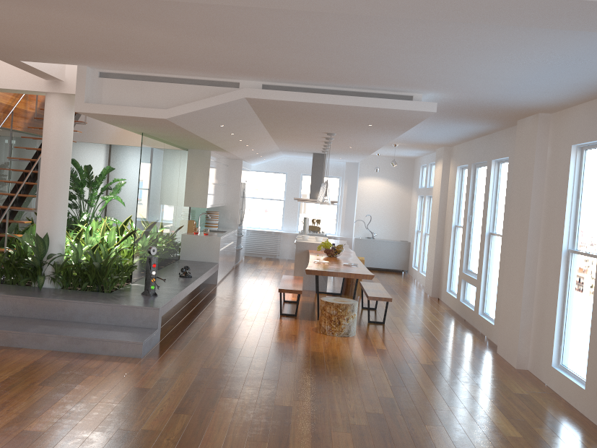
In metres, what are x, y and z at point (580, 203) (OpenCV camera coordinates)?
(2.67, -0.20, 6.09)

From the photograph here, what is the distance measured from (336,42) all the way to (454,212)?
703 centimetres

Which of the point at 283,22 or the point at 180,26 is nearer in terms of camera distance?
the point at 283,22

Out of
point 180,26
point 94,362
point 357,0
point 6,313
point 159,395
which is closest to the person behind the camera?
point 357,0

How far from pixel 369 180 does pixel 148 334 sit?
9.82 m

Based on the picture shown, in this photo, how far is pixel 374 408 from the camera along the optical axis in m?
5.17

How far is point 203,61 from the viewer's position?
17.6 feet

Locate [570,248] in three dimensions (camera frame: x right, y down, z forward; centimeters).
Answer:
(260, 23, 615)

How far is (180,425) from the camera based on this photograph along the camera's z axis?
4.47 m

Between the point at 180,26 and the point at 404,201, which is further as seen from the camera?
the point at 404,201

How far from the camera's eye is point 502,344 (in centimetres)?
736

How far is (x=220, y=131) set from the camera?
7.91 metres

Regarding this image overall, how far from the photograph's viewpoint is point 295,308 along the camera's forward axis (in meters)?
9.33

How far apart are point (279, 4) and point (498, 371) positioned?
15.9ft

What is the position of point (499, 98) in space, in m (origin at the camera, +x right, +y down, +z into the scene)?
(1.89, -1.18, 6.02)

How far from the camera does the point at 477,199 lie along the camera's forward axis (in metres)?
9.67

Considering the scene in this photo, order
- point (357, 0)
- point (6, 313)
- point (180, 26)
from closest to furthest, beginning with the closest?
1. point (357, 0)
2. point (180, 26)
3. point (6, 313)

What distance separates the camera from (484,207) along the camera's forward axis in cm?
896

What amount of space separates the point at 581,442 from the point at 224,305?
5.35 metres

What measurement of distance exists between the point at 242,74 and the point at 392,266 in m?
9.89

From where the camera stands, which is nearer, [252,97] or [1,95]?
[252,97]

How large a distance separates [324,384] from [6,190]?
6.36 metres

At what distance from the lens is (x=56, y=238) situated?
287 inches
